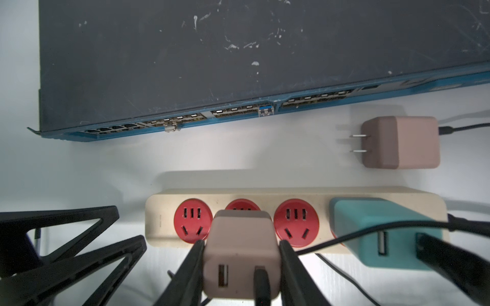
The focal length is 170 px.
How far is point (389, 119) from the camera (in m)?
0.142
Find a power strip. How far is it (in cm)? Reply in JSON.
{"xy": [424, 202], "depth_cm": 13.5}
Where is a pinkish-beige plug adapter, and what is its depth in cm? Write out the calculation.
Position in the image: (399, 139)
Edge pixels: (396, 116), (396, 168)
Apparent span = 168 - 116 = 52 px
Physical span ~ 4.0 cm
Depth = focal length * physical span / apparent span = 170 * 4.0 / 52 = 13.1 cm
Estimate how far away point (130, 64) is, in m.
0.158
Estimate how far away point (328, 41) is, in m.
0.135
